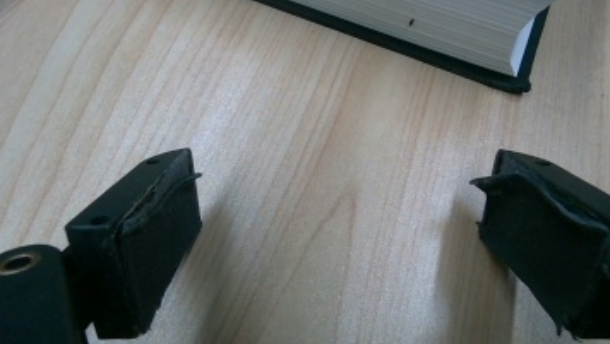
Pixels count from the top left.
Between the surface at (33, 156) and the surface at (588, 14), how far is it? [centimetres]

Estimated: 20 cm.

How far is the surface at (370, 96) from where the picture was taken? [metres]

About 0.12 m from the camera.

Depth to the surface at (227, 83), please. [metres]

The surface at (227, 83) sits about 0.12 m away.

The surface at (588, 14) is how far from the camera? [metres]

The surface at (588, 14) sits about 0.14 m away.

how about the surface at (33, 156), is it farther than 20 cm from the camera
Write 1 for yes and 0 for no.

0

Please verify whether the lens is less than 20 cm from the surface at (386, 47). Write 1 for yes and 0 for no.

1

